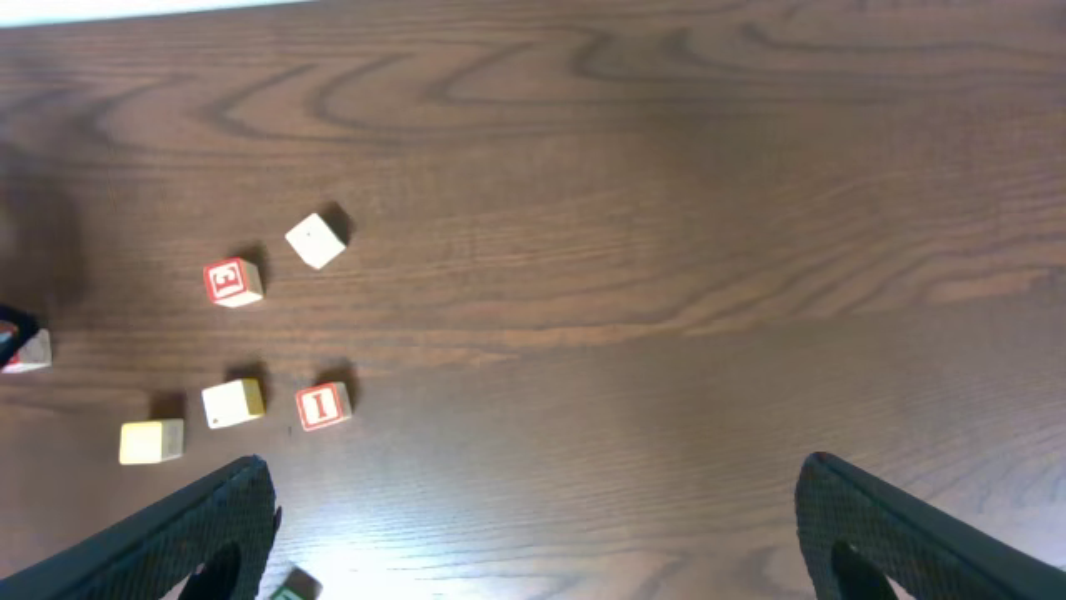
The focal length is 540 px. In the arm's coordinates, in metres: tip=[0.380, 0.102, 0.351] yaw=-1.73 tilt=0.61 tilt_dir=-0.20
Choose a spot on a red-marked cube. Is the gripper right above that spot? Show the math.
Red-marked cube: at (323, 405)
Going straight down, the gripper lands at: (518, 420)
Offset right in the image ≈ -0.150 m
Offset up in the image ≈ 0.011 m
Image right, in the arm's axes = (cos(yaw), sin(yaw)) = (cos(-1.73), sin(-1.73)) = (-0.159, -0.987)
Image up, in the arm's axes = (-sin(yaw), cos(yaw)) = (0.987, -0.159)
Move = offset right * image right + offset up * image up = -0.150 * (-0.159, -0.987) + 0.011 * (0.987, -0.159) = (0.035, 0.146) m
New position = tip + move = (0.380, 0.102) + (0.035, 0.146) = (0.415, 0.248) m
Distance to move = sqrt(0.035^2 + 0.146^2) = 0.150 m
Lined up (within 0.02 m)? 0.150 >= 0.02, so no
